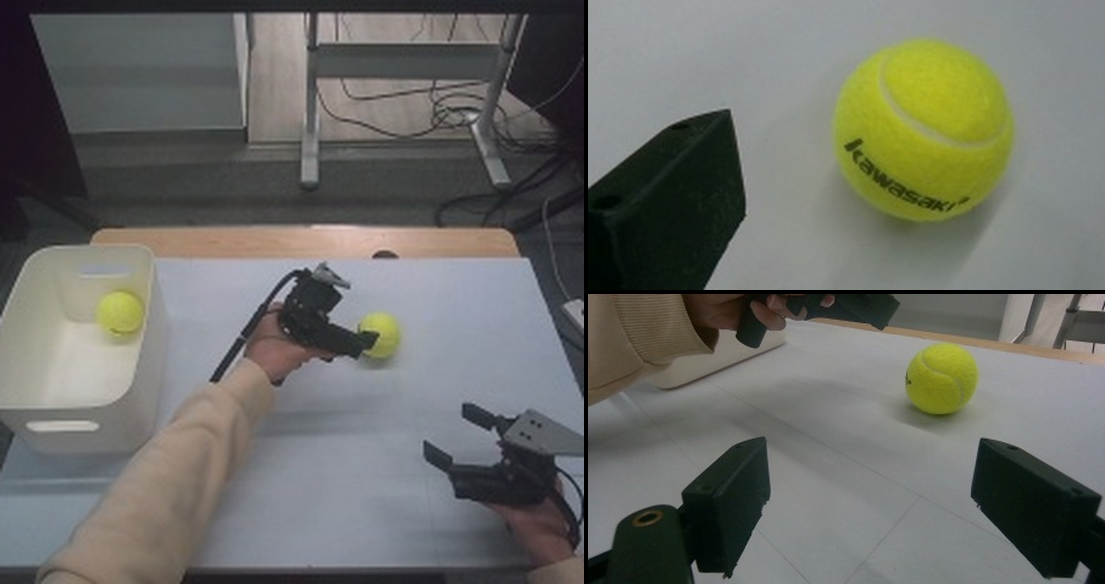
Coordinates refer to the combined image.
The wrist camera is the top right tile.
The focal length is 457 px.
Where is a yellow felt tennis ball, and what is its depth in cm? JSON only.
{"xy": [923, 131], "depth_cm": 13.9}
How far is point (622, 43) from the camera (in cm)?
20.7
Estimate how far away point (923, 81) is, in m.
0.142
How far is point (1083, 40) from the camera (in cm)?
25.7
